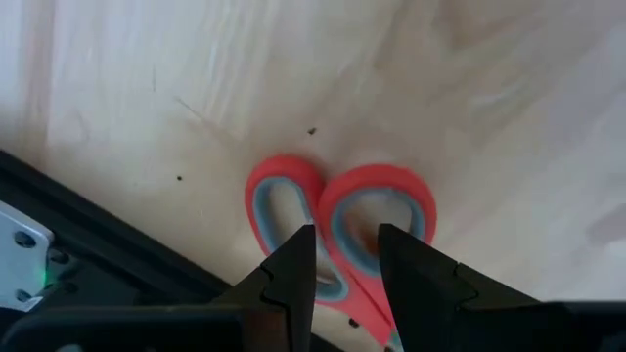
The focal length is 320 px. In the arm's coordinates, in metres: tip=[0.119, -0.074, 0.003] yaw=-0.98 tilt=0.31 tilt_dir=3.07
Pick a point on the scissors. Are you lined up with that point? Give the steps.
Scissors: at (353, 294)
Going straight down, the gripper lands at: (345, 231)
Error right in the picture ≈ 0.005 m
Error up in the picture ≈ -0.031 m
Picture right, in the arm's axes = (cos(yaw), sin(yaw)) = (cos(-0.98), sin(-0.98)) = (0.557, -0.830)
Picture up, in the arm's axes = (-sin(yaw), cos(yaw)) = (0.830, 0.557)
Move = error right × picture right + error up × picture up = 0.005 × (0.557, -0.830) + (-0.031) × (0.830, 0.557) = (-0.023, -0.021) m
Target = tip + move = (0.119, -0.074) + (-0.023, -0.021) = (0.096, -0.095) m
Length of the move = √((-0.023)² + (-0.021)²) = 0.031 m
Lined up (within 0.02 m)? 0.031 ≥ 0.02, so no
